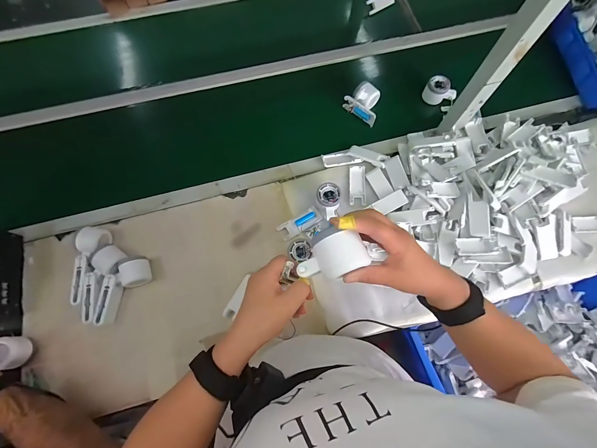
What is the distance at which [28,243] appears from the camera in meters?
0.649

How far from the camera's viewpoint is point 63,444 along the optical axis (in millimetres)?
425

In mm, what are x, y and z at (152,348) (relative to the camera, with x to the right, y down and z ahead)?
(-303, 259, 590)

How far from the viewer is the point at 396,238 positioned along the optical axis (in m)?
0.314

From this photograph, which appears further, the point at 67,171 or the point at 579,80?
the point at 67,171

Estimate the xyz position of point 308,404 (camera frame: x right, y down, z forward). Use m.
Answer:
(0.009, 0.160, 0.252)

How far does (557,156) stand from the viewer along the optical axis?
64.7 centimetres

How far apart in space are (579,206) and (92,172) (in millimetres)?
1536

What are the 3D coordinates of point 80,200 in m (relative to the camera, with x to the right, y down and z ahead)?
(-0.805, -0.087, 1.050)

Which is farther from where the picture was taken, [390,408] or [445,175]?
[445,175]

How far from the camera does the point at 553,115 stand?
0.777 meters

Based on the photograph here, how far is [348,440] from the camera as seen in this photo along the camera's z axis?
22.2cm

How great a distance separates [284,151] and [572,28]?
2.788 ft

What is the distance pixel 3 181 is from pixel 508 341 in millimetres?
1254

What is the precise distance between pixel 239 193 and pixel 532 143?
28.27 inches

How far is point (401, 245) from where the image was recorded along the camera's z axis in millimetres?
317

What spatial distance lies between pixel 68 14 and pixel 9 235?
703 mm

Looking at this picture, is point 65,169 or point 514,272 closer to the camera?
point 514,272

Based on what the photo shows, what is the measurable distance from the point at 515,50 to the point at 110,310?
0.917 metres

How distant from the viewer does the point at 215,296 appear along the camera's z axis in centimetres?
60.9

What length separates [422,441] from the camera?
215mm

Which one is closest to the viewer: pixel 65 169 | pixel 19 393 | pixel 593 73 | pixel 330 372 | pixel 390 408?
pixel 390 408

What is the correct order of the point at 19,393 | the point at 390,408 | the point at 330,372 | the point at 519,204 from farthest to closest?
the point at 519,204, the point at 19,393, the point at 330,372, the point at 390,408
